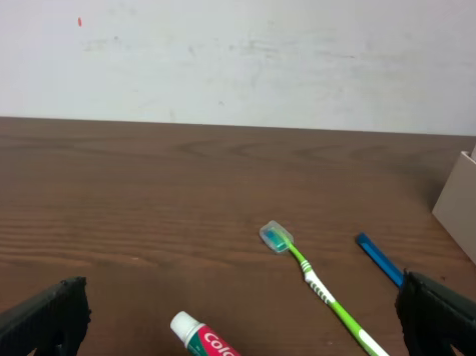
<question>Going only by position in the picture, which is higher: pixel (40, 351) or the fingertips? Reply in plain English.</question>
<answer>The fingertips are higher in the picture.</answer>
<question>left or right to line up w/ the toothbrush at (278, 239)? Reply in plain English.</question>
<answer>Should be right.</answer>
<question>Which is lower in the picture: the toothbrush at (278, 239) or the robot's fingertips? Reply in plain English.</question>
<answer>In the picture, the robot's fingertips appear lower than the toothbrush at (278, 239).</answer>
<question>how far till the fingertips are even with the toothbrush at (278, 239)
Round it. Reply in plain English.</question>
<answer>8 inches from the fingertips.</answer>
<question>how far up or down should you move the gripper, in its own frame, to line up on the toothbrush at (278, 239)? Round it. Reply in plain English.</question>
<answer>It's 6 inches down in the gripper's frame.</answer>
